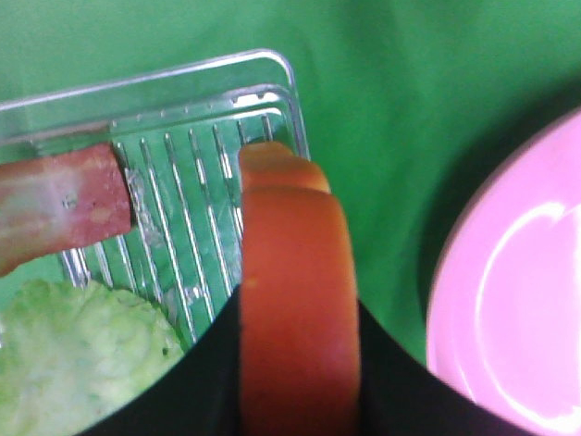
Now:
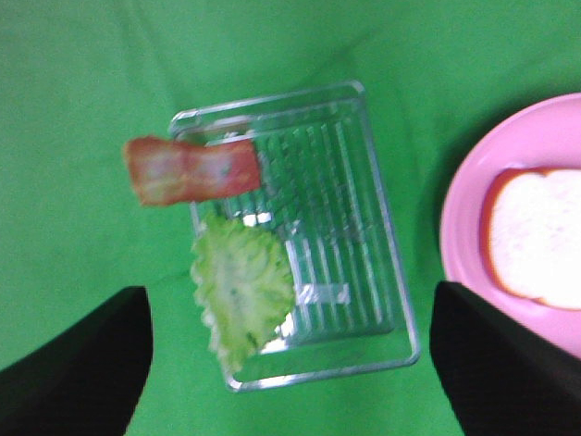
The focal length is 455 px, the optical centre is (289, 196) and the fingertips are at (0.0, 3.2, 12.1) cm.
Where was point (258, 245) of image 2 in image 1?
[133, 323]
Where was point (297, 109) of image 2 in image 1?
[190, 97]
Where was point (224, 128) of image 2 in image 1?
[65, 132]
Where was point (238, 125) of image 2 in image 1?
[88, 127]
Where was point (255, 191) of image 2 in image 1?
[124, 236]
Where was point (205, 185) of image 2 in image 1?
[28, 233]
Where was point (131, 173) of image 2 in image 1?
out of view
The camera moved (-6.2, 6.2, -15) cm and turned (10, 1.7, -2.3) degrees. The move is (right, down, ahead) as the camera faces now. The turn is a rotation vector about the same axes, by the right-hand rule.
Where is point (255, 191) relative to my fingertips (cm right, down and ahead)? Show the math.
Same point in image 1: (124, 236)
Lens distortion: small
With the camera's turn undone = (124, 236) rotated by (-10, -1.7, 2.3) degrees = (100, 312)
Shift in x = 100 - 255 = -155 px
Pixels from centre = 100 - 289 = -189 px
Depth = (focal length × move right - pixels from centre × move ahead) / shift = (455 × (-6.2) - (-189) × (-15)) / (-155) = (-2821 - 2835) / (-155) = -5656 / (-155) = 36.5 cm
Right of the camera = (x - centre x) × depth / focal length = (255 - 289) × 36.5 / 455 = -2.7 cm
Down from the camera = (y - centre y) × depth / focal length = (191 - 196) × 36.5 / 455 = -0.4 cm
From the fingertips = (right, down, depth) - fingertips = (-2.7, -0.4, 36.5) - (0.0, 3.2, 12.1) = (-2.7, -3.6, 24.4) cm
Would closing now pinch that exact spot? no
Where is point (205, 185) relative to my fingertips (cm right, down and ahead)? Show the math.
Same point in image 1: (28, 233)
Lens distortion: small
With the camera's turn undone = (28, 233) rotated by (-10, -1.7, 2.3) degrees = (-1, 305)
Shift in x = -1 - 205 = -206 px
Pixels from centre = -1 - 289 = -290 px
Depth = (focal length × move right - pixels from centre × move ahead) / shift = (455 × (-6.2) - (-290) × (-15)) / (-206) = (-2821 - 4350) / (-206) = -7171 / (-206) = 34.8 cm
Right of the camera = (x - centre x) × depth / focal length = (205 - 289) × 34.8 / 455 = -6.4 cm
Down from the camera = (y - centre y) × depth / focal length = (185 - 196) × 34.8 / 455 = -0.8 cm
From the fingertips = (right, down, depth) - fingertips = (-6.4, -0.8, 34.8) - (0.0, 3.2, 12.1) = (-6.4, -4.0, 22.7) cm
Would closing now pinch that exact spot? no
